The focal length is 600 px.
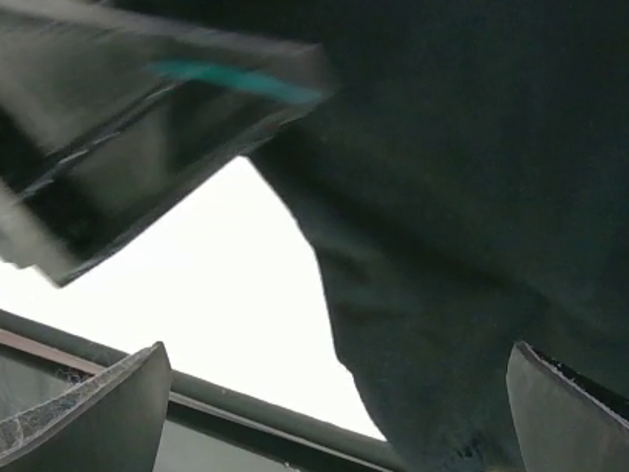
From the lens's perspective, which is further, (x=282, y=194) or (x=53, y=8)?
(x=282, y=194)

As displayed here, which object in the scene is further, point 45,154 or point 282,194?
point 282,194

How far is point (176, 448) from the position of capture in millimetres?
344

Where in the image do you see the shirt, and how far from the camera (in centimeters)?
(548, 183), 18.6 centimeters

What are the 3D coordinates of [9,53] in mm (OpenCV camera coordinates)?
(-68, -41, 141)

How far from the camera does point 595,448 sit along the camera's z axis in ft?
0.306

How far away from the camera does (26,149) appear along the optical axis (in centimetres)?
15.0

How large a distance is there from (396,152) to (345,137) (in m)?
0.019

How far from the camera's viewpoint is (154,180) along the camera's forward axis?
0.158 metres

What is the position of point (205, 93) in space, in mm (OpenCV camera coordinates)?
(-27, -35, 153)

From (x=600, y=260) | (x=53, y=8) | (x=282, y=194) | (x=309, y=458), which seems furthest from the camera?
(x=309, y=458)

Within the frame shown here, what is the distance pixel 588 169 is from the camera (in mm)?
180

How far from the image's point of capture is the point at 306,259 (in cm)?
25.8

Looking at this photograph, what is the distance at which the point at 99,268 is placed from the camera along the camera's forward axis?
1.038ft

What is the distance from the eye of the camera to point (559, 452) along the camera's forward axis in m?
0.109

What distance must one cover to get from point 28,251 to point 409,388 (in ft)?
0.486

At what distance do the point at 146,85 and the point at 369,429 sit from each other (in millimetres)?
193

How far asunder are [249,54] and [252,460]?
237 millimetres
